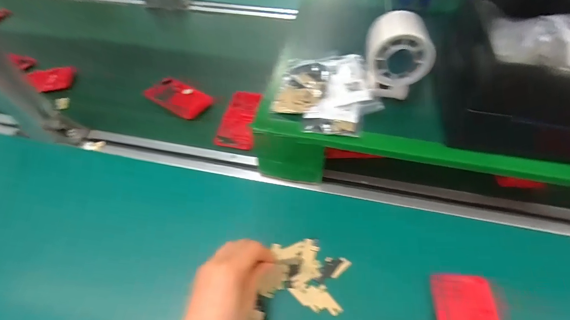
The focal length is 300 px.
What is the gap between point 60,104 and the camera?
1.716 ft

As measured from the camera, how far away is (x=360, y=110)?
0.345m

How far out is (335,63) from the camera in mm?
394

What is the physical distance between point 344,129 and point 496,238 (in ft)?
1.727

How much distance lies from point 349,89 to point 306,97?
0.053 metres

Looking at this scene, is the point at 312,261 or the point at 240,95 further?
the point at 240,95

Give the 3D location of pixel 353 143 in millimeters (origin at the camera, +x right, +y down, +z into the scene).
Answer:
(77, -19, 338)

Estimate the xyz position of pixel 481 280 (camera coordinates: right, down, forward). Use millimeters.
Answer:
(223, 137, 339)

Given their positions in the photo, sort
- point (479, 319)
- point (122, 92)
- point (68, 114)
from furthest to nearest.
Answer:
1. point (122, 92)
2. point (68, 114)
3. point (479, 319)

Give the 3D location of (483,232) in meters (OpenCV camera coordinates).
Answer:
(0.433, 0.159, 0.651)

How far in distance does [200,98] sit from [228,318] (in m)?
0.374

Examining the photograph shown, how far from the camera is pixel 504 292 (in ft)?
2.031

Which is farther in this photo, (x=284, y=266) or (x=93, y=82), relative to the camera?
(x=93, y=82)

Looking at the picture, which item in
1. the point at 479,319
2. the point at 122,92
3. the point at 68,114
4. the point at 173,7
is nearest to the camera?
the point at 479,319

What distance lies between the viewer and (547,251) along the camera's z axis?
581 millimetres

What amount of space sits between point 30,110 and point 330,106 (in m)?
0.431

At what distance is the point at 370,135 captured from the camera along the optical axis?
34.0 centimetres

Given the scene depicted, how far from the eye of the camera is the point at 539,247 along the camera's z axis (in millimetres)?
591

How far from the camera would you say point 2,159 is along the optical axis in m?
0.678

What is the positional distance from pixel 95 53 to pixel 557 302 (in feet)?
3.307

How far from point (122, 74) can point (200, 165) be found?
26.8 centimetres

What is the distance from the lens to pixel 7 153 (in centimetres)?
68.8
